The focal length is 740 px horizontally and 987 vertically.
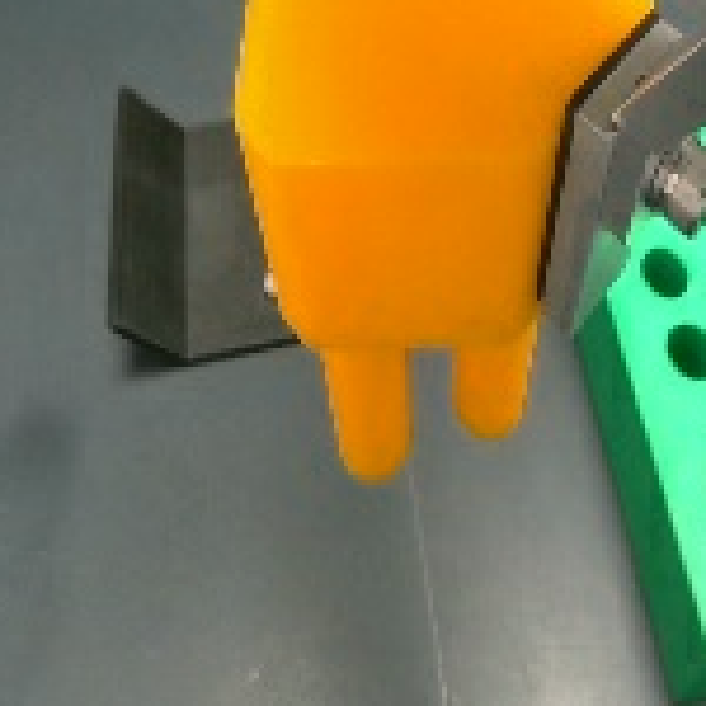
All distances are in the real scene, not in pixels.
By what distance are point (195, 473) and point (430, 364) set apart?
4.66 inches

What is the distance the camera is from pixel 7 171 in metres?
0.434

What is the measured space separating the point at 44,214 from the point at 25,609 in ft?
0.555

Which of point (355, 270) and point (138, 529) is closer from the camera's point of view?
point (355, 270)

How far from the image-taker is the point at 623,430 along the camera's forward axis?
1.031 ft

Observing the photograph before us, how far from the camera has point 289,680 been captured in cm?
31.1

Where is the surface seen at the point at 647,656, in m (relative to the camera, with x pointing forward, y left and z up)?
(0.303, -0.123, -0.095)

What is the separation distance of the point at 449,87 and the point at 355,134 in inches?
0.68

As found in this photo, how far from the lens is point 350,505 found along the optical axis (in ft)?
1.112

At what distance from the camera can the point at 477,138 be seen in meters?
0.117

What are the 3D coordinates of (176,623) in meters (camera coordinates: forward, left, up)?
(0.324, 0.074, -0.086)

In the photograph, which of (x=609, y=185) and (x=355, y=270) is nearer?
(x=609, y=185)

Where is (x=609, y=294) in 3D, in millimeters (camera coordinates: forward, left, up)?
(315, -113, 19)

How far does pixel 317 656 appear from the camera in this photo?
31.4 cm

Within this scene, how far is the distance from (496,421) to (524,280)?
0.067 metres

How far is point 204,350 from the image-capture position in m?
0.369

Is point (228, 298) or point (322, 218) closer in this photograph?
point (322, 218)

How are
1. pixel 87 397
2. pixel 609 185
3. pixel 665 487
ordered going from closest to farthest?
1. pixel 609 185
2. pixel 665 487
3. pixel 87 397

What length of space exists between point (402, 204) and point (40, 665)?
26.7 centimetres

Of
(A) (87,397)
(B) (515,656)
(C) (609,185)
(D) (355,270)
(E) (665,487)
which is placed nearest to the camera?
(C) (609,185)

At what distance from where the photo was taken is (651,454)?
0.940 ft

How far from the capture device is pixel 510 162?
116mm

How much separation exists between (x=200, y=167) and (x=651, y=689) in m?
0.301
